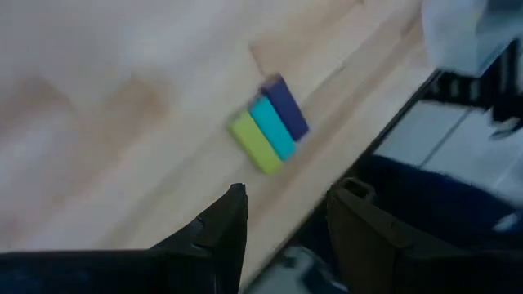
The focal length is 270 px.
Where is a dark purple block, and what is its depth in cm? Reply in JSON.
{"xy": [274, 89], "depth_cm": 26.5}
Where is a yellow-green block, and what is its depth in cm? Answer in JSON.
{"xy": [248, 134], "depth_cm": 26.6}
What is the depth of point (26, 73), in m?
0.177
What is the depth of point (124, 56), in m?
0.203
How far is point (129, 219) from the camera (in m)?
0.244
